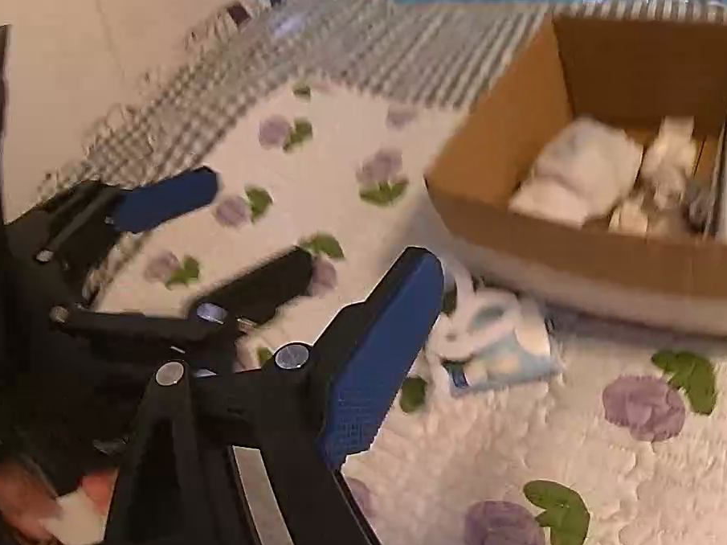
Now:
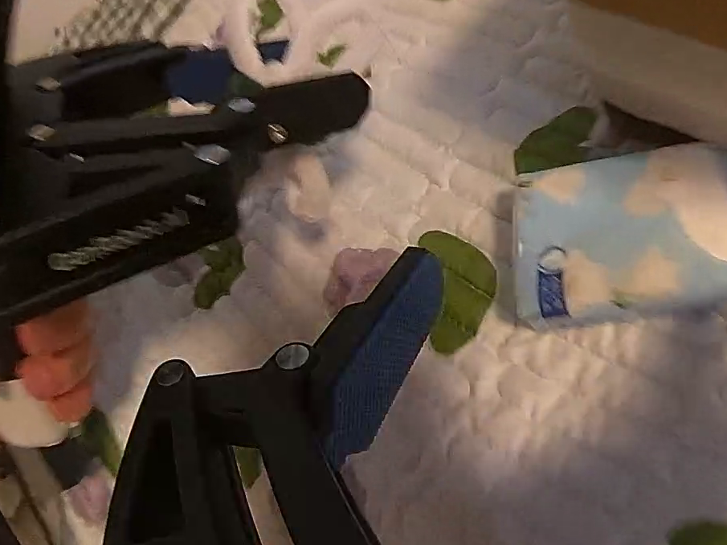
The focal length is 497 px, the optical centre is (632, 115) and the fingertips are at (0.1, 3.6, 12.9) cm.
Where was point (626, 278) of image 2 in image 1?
[494, 366]
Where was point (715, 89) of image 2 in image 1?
[527, 274]
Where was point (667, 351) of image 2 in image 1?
[521, 402]
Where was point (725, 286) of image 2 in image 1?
[542, 367]
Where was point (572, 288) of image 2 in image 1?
[468, 371]
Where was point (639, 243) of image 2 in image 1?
[498, 349]
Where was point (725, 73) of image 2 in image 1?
[530, 269]
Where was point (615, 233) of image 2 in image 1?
[487, 345]
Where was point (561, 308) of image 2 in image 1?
[463, 381]
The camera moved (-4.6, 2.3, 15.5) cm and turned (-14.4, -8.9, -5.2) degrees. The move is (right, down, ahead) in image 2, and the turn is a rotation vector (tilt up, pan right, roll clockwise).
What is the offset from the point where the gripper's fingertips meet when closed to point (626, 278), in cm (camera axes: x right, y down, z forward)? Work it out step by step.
Match in image 1: (494, 366)
Lens distortion: too large to triangulate
Depth by eye ≈ 13.7 cm
Right of the camera ≈ -0.2 cm
Down from the camera ≈ 4.7 cm
From the fingertips = (right, down, depth) - fingertips = (-0.2, 4.7, 13.7) - (0.1, 3.6, 12.9) = (-0.3, 1.1, 0.8) cm
Between the fingers? maybe
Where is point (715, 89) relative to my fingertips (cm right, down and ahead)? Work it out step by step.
Match in image 1: (527, 274)
Lens distortion: too large to triangulate
Depth by eye ≈ 13.6 cm
Right of the camera = (x - centre x) · depth / focal length = (715 - 632) · 13.6 / 497 = 2.3 cm
Down from the camera = (y - centre y) · depth / focal length = (89 - 115) · 13.6 / 497 = -0.7 cm
From the fingertips = (right, down, depth) - fingertips = (2.3, -0.7, 13.6) - (0.1, 3.6, 12.9) = (2.2, -4.3, 0.7) cm
Between the fingers? no
